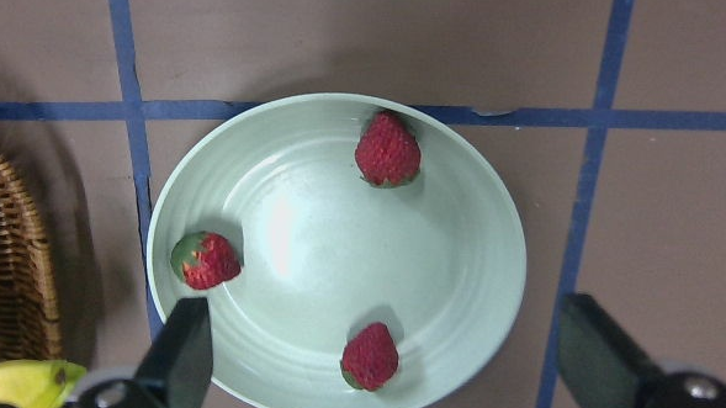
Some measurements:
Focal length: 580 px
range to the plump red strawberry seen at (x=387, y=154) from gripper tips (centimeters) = 11.9
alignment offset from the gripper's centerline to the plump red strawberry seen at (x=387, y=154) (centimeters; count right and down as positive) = (0.7, -2.2)
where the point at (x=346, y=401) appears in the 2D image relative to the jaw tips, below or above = below
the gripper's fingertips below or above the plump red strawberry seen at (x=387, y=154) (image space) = below
